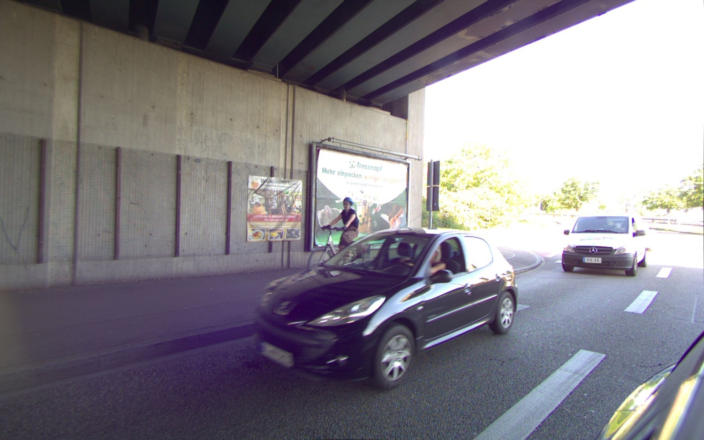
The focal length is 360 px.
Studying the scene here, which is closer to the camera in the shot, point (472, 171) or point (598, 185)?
point (598, 185)

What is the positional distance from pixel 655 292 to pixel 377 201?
6.82 meters

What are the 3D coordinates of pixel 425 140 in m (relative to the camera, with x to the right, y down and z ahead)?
(2.72, -2.53, 12.73)

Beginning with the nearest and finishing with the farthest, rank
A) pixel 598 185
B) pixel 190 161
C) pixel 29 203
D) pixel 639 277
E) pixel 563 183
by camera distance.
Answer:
pixel 29 203 < pixel 190 161 < pixel 639 277 < pixel 598 185 < pixel 563 183

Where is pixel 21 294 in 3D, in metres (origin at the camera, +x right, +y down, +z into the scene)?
(-4.94, 1.15, 5.52)

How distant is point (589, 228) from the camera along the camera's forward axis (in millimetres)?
12960

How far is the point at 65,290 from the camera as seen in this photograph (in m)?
5.83

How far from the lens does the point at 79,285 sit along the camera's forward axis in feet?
20.5

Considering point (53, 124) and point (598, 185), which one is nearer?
point (53, 124)

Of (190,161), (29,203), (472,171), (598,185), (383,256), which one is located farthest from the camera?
(472,171)

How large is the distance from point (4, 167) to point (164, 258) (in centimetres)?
280

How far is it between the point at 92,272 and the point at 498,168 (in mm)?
55450

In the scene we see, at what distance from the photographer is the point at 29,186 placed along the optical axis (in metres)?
5.95

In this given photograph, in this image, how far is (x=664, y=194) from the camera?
55.8 meters

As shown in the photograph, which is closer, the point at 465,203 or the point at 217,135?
the point at 217,135

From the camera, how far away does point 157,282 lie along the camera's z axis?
22.2 ft

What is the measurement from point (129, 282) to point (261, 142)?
13.0 feet

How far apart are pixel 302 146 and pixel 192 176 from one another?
9.37 feet

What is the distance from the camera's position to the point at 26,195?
5917mm

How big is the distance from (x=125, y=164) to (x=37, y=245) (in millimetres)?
1872

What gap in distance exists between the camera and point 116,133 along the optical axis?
6.70m

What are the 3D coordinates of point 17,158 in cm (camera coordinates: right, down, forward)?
(-529, -89, 584)

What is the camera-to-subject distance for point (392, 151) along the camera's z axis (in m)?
10.6
